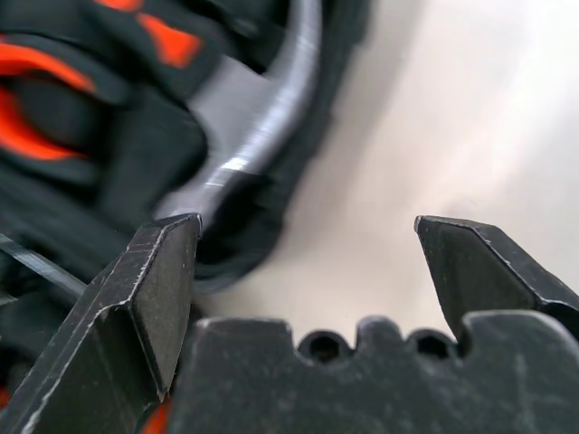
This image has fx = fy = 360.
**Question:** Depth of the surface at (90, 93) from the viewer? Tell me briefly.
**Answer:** Roughly 129 millimetres.

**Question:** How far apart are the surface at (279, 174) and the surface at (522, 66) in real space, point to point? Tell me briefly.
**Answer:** roughly 88 millimetres

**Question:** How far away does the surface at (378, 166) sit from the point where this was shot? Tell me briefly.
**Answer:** It's about 129 millimetres away.

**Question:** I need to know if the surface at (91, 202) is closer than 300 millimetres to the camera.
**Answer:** yes

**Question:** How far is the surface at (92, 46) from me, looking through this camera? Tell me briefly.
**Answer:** About 129 millimetres from the camera.

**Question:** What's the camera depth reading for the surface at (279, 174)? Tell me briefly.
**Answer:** Maybe 125 millimetres.

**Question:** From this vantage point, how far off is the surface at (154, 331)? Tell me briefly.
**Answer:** Somewhere near 65 millimetres.

